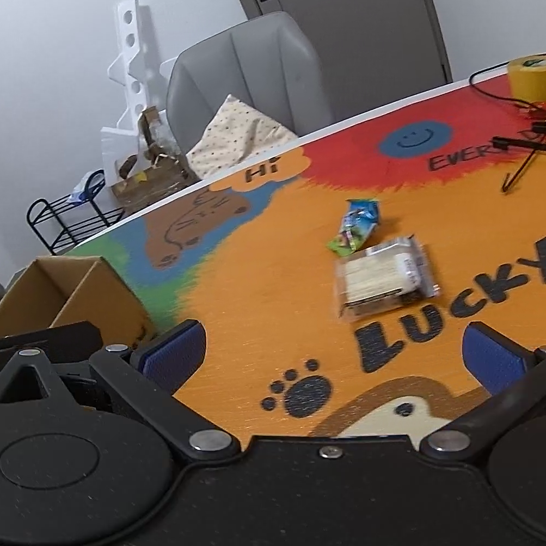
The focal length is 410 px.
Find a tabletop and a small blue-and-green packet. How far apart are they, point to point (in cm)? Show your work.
Tabletop: at (265, 330), depth: about 34.0 cm
Small blue-and-green packet: at (356, 226), depth: about 37.0 cm
Difference across the image: about 11.9 cm
Depth difference = 37.0 - 34.0 = 3.0 cm
Distance = sqrt(difference across the image^2 + depth difference^2) = sqrt(11.9^2 + 3.0^2) = 12.3 cm
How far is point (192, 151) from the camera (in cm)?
110.2
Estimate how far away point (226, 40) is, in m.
1.10
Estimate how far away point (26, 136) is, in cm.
188.0
